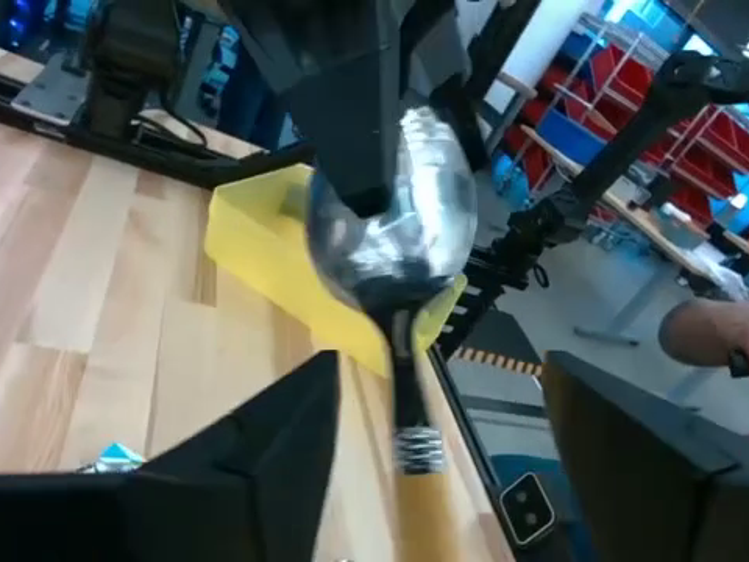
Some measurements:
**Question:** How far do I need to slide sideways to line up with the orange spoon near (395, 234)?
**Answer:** 0.011 m to the left to line up with the orange spoon near (395, 234).

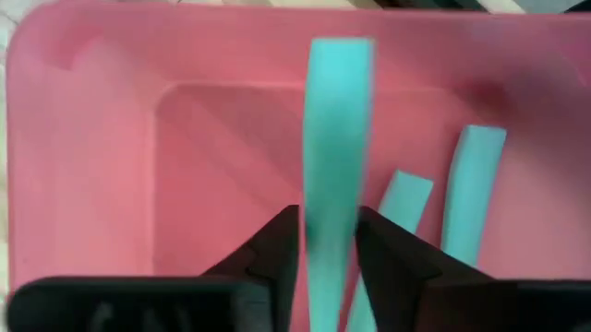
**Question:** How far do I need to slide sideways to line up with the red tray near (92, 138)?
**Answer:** 0.118 m to the left to line up with the red tray near (92, 138).

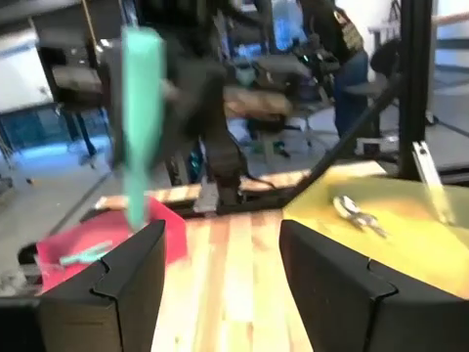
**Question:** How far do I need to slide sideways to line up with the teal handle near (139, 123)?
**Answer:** 0.038 m to the left to line up with the teal handle near (139, 123).

